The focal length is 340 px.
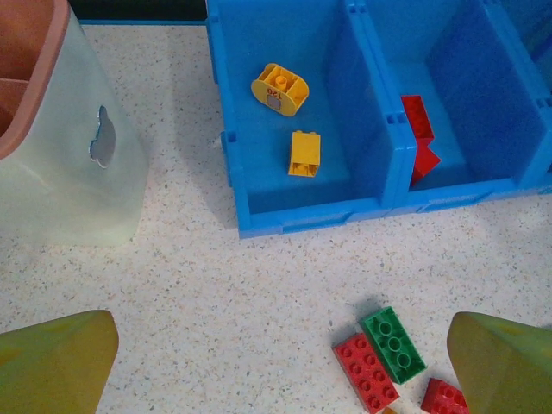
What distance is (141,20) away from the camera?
472mm

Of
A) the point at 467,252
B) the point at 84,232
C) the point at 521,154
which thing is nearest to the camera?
the point at 84,232

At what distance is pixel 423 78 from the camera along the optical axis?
46.0cm

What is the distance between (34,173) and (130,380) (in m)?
0.218

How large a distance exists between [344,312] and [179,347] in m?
0.168

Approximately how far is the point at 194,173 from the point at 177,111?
9.0 cm

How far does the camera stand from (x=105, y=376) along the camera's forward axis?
0.295 feet

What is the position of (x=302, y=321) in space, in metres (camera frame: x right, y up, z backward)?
(0.027, -0.117, -0.341)

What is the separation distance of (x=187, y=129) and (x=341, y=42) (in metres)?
0.205

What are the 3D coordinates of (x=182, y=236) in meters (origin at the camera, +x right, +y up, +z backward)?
(-0.101, -0.033, -0.363)

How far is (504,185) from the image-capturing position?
350 mm

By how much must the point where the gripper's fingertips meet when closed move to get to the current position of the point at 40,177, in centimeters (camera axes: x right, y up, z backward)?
(-14.3, 5.2, -10.7)

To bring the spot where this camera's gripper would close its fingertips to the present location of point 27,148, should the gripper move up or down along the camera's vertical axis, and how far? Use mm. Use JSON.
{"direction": "up", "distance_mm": 65}

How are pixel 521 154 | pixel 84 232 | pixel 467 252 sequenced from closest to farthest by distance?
pixel 84 232, pixel 521 154, pixel 467 252

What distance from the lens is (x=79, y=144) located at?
230 millimetres

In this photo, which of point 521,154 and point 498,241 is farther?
point 498,241

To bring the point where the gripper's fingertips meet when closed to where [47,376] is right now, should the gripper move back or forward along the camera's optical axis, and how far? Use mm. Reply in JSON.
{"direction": "back", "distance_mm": 25}

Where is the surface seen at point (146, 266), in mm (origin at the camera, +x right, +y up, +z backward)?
(-136, -62, -350)

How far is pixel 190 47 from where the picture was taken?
0.455 meters

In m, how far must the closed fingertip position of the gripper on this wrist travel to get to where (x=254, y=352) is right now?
0.260

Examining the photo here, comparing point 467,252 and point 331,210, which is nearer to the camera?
point 331,210

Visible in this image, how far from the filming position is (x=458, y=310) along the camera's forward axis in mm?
355

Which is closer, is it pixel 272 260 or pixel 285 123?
pixel 272 260

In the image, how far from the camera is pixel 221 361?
0.323 metres

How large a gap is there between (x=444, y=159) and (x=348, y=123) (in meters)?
0.137

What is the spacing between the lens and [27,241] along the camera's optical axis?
349mm

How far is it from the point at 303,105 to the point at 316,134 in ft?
0.232
